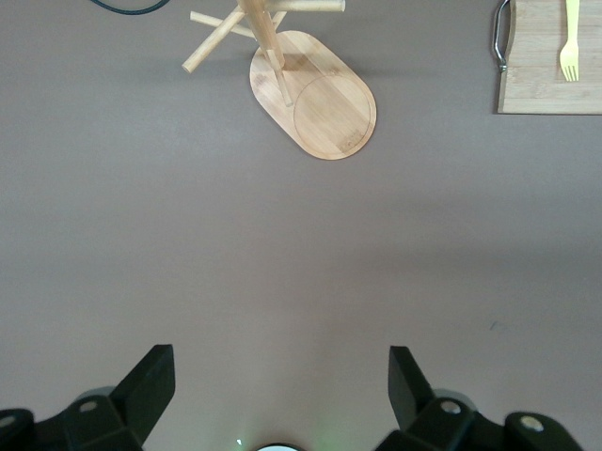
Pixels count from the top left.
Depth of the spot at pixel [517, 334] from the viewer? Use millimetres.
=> 641mm.
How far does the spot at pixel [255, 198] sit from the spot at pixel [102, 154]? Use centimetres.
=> 26.3cm.
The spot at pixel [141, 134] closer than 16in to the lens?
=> No.
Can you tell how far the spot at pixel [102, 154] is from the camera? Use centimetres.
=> 60.1cm.
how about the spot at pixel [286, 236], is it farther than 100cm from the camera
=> No.
